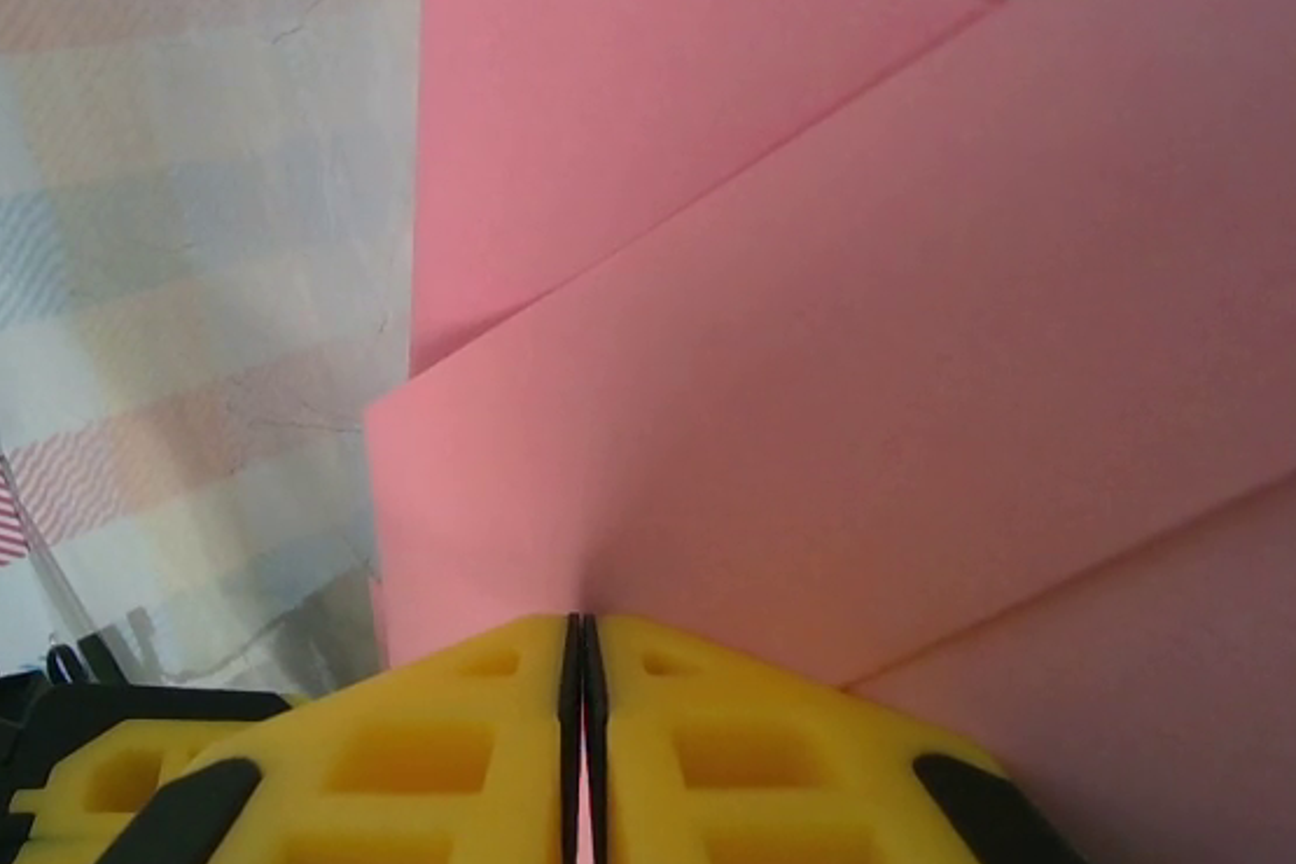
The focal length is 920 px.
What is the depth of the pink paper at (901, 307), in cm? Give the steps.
Actual span ≈ 3.2 cm
Edges: (799, 138), (1065, 578)
Span in the image = √((1065 - 799)² + (578 - 138)²) = 514 px
Distance from the camera = focal length · actual span / span in the image = 920 · 3.2 / 514 = 5.7 cm
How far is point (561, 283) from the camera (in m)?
0.084
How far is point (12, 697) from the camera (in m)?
0.175
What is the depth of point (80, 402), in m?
0.303
